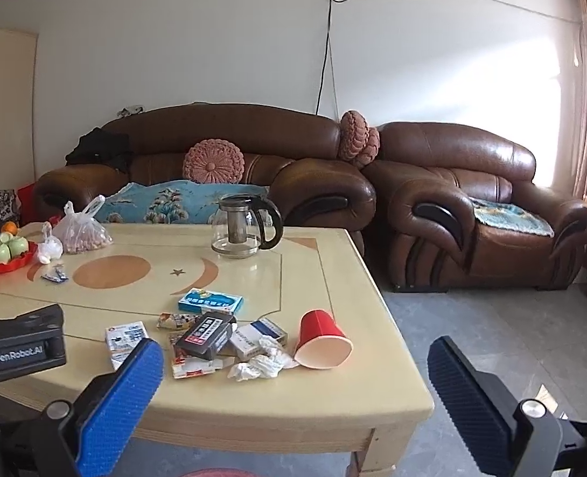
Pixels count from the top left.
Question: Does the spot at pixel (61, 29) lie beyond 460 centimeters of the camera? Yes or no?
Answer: no

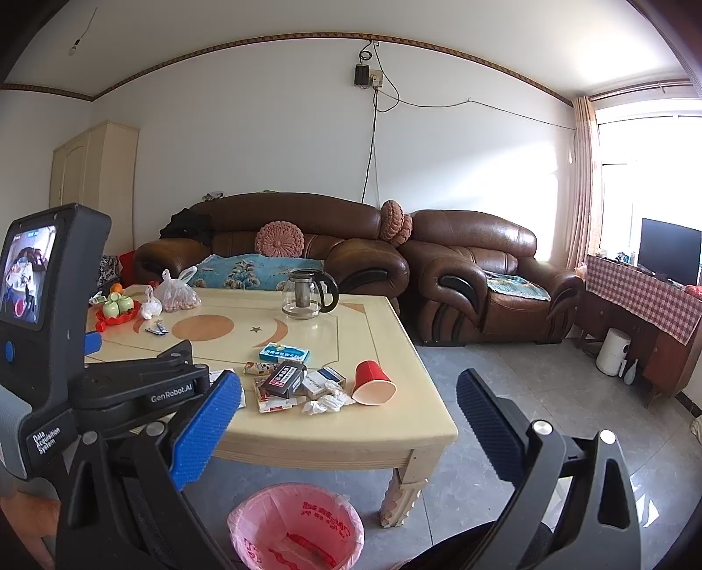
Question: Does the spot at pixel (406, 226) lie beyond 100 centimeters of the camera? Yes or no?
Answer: yes

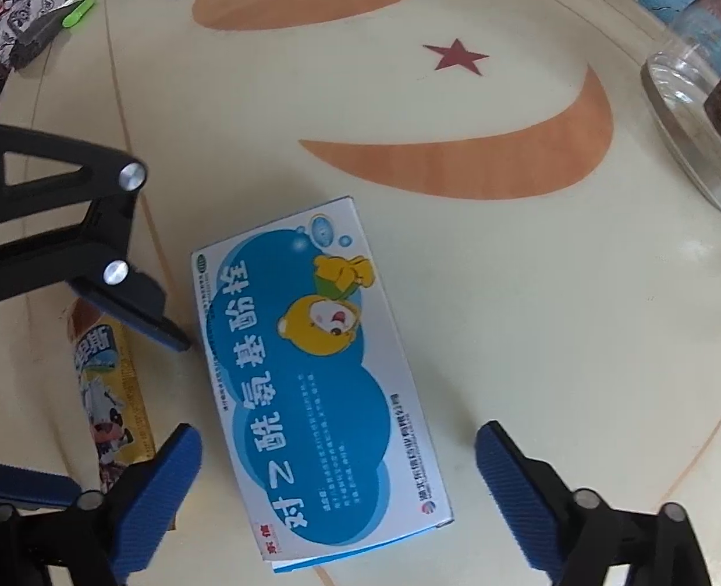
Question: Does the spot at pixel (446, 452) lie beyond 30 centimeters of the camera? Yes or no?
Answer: no

